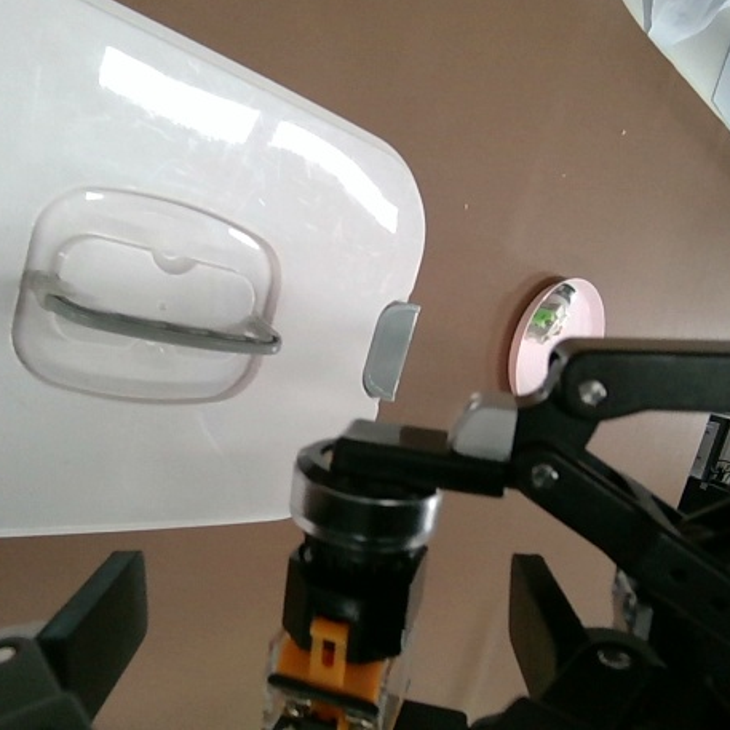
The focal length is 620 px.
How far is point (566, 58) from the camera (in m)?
0.66
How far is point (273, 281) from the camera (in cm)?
33.1
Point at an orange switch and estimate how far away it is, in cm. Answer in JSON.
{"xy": [357, 577], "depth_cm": 17.4}
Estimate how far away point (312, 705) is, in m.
0.18
